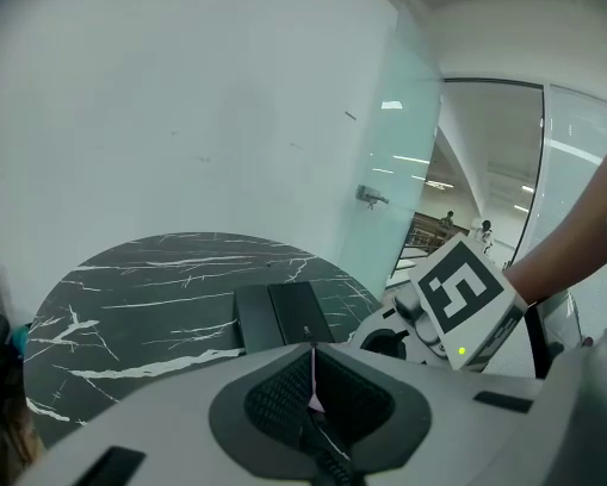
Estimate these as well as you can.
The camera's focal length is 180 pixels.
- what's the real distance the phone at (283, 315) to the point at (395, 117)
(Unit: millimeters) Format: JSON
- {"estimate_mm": 1361}
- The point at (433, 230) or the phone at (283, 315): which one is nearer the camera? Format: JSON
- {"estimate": "phone at (283, 315)"}
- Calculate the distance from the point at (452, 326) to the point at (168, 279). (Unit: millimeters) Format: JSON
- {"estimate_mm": 479}
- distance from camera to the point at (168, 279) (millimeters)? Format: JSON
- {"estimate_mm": 348}
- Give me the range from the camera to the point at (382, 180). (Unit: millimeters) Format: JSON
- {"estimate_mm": 1100}
